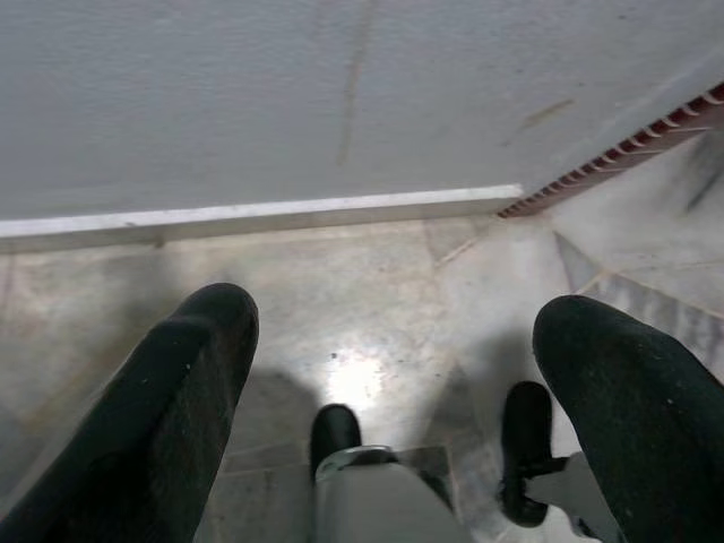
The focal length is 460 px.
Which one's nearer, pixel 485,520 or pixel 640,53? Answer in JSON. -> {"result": "pixel 640,53"}
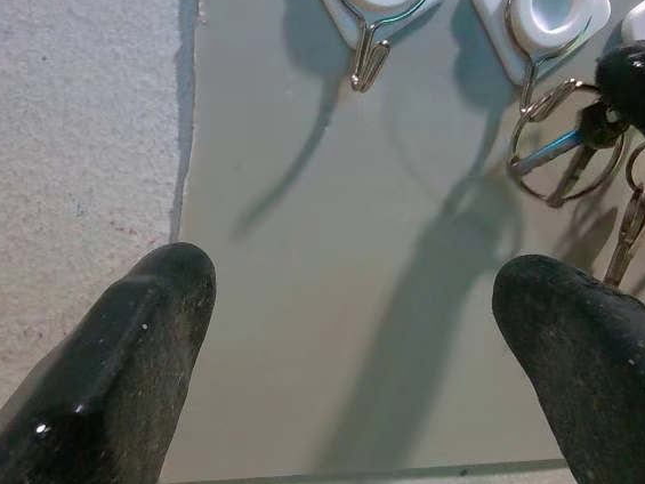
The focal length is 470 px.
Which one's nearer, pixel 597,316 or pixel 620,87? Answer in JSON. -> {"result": "pixel 597,316"}
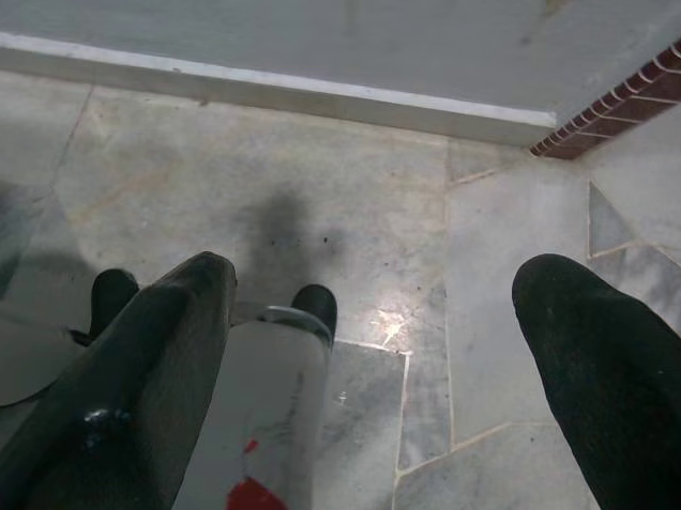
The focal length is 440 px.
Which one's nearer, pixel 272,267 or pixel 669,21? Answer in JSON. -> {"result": "pixel 669,21"}
